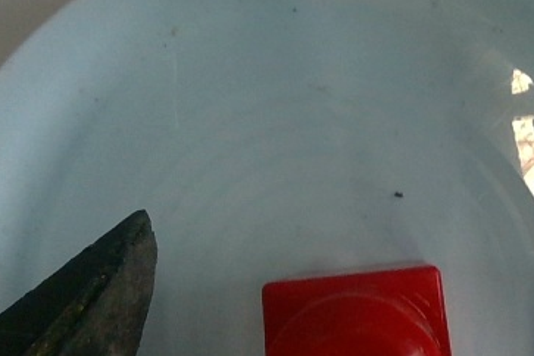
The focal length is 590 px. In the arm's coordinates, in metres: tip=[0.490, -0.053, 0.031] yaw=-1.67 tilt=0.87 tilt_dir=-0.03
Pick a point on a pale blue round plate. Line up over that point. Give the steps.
Pale blue round plate: pixel (308, 74)
Where the gripper would land: (399, 250)
Error right in the image ≈ -0.022 m
Error up in the image ≈ 0.042 m
Image right, in the arm's axes = (cos(yaw), sin(yaw)) = (cos(-1.67), sin(-1.67)) = (-0.099, -0.995)
Image up, in the arm's axes = (-sin(yaw), cos(yaw)) = (0.995, -0.099)
Move = error right × image right + error up × image up = -0.022 × (-0.099, -0.995) + 0.042 × (0.995, -0.099) = (0.044, 0.018) m
Target = tip + move = (0.490, -0.053) + (0.044, 0.018) = (0.534, -0.035) m
Distance to move = √(0.044² + 0.018²) = 0.048 m
Lined up already (within 0.02 m)? 0.048 ≥ 0.02, so no
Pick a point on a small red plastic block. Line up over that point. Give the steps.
Small red plastic block: pixel (361, 355)
Where the gripper would land: (399, 250)
Error right in the image ≈ -0.006 m
Error up in the image ≈ -0.020 m
Image right, in the arm's axes = (cos(yaw), sin(yaw)) = (cos(-1.67), sin(-1.67)) = (-0.099, -0.995)
Image up, in the arm's axes = (-sin(yaw), cos(yaw)) = (0.995, -0.099)
Move = error right × image right + error up × image up = -0.006 × (-0.099, -0.995) + (-0.020) × (0.995, -0.099) = (-0.019, 0.008) m
Target = tip + move = (0.490, -0.053) + (-0.019, 0.008) = (0.471, -0.045) m
Distance to move = √((-0.019)² + 0.008²) = 0.021 m
Lined up already (within 0.02 m)? 0.021 ≥ 0.02, so no
